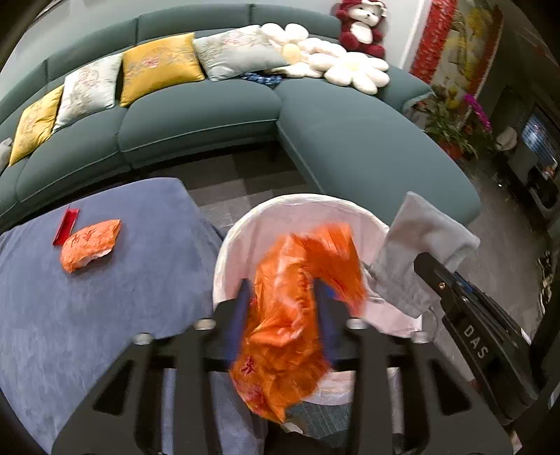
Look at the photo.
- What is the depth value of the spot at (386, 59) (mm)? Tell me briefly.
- From the lens, the spot at (386, 59) is about 1139 millimeters away.
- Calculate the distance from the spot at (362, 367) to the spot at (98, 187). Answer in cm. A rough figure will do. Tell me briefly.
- Measured in 3D, the distance from the spot at (362, 367) to the spot at (98, 187) is 113 centimeters.
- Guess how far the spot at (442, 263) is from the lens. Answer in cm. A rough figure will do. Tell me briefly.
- The spot at (442, 263) appears at a camera distance of 13 centimeters.
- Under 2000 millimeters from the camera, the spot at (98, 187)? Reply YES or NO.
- YES
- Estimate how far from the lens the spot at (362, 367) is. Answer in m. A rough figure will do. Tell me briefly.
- The spot at (362, 367) appears at a camera distance of 0.05 meters.
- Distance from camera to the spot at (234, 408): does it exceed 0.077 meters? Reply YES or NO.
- YES
